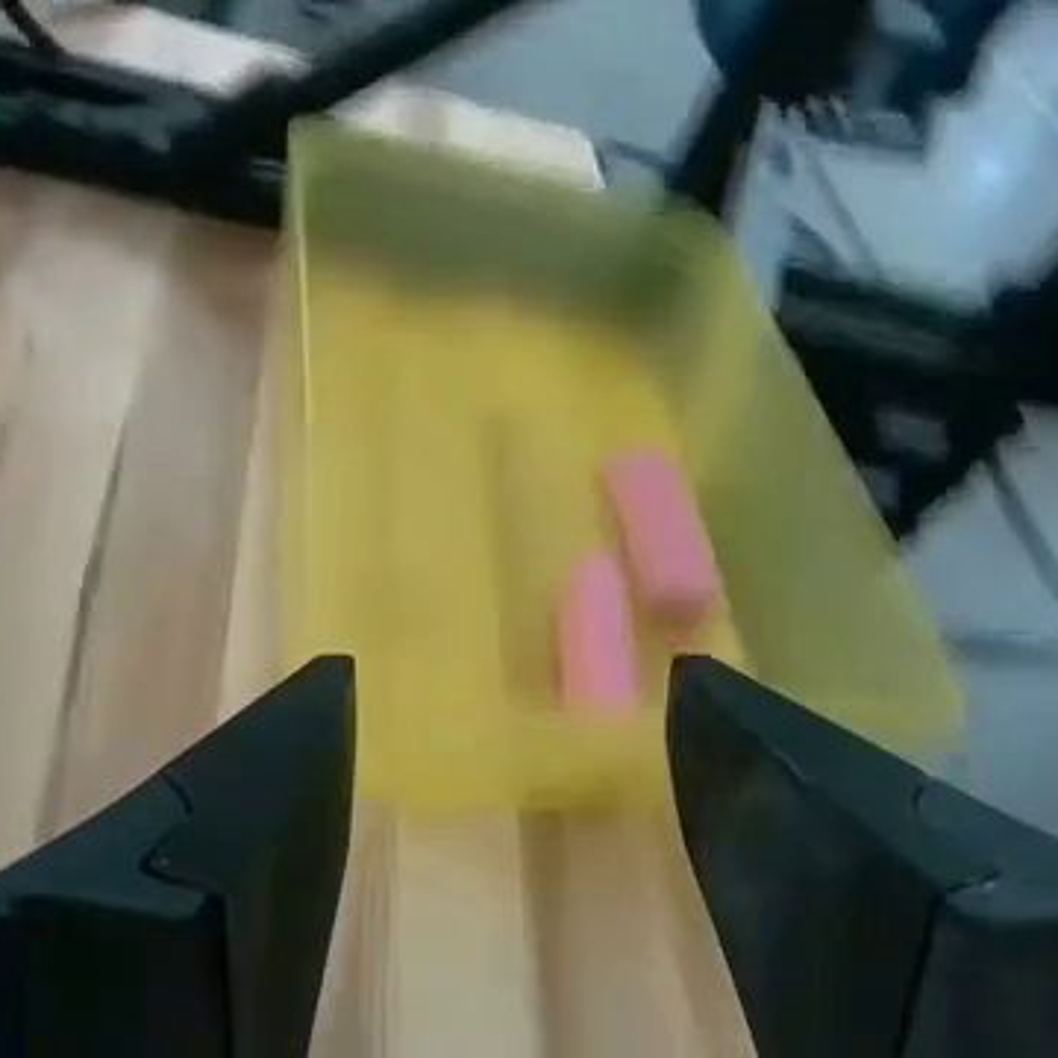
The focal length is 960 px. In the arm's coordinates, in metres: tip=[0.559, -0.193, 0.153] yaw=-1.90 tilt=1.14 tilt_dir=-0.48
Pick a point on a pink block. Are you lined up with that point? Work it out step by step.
Pink block: pixel (653, 504)
Where the gripper would land, going straight down: below the picture
Error right in the picture ≈ 0.113 m
Error up in the picture ≈ 0.192 m
Picture right, in the arm's axes = (cos(yaw), sin(yaw)) = (cos(-1.90), sin(-1.90)) = (-0.323, -0.946)
Picture up, in the arm's axes = (-sin(yaw), cos(yaw)) = (0.946, -0.323)
Move = error right × picture right + error up × picture up = 0.113 × (-0.323, -0.946) + 0.192 × (0.946, -0.323) = (0.145, -0.169) m
Goal = tip + move = (0.559, -0.193) + (0.145, -0.169) = (0.704, -0.362) m
Distance to move = √(0.145² + (-0.169)²) = 0.223 m
Lined up (within 0.02 m)? 0.223 ≥ 0.02, so no
